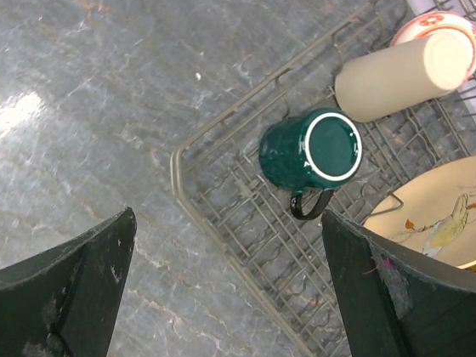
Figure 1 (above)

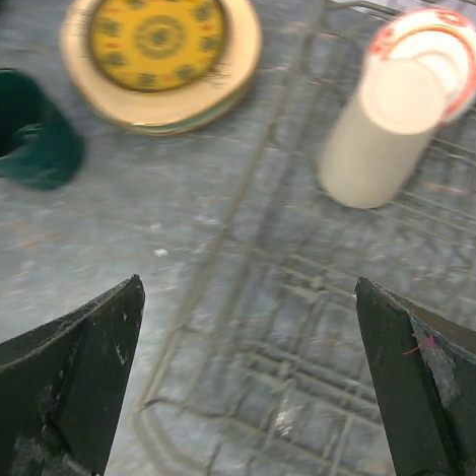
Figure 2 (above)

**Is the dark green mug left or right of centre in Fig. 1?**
Right

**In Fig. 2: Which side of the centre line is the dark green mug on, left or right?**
Left

